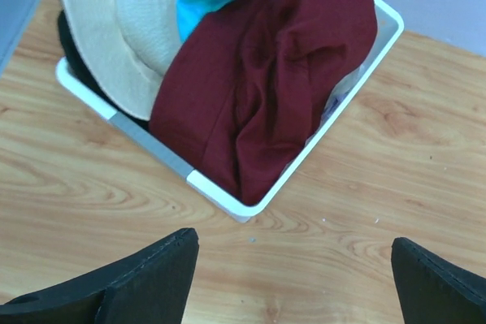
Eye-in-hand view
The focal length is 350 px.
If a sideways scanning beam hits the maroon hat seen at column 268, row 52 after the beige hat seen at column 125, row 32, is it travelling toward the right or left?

Right

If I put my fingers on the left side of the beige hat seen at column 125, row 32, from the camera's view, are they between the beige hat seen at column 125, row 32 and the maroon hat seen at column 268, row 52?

No

